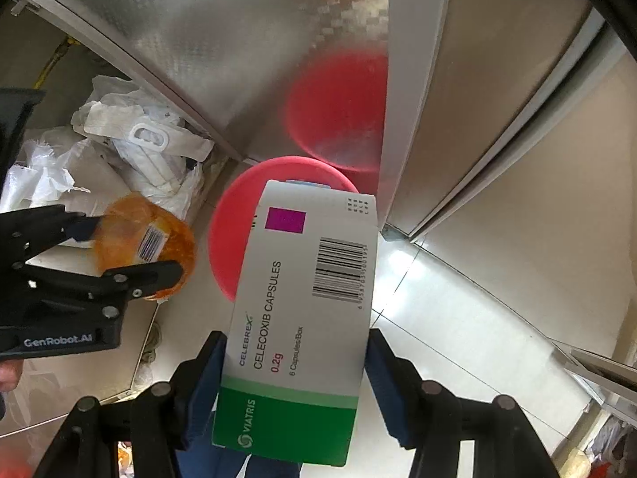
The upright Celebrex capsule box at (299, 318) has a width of 5cm.
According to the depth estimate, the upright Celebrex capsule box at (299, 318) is 10cm from the camera.
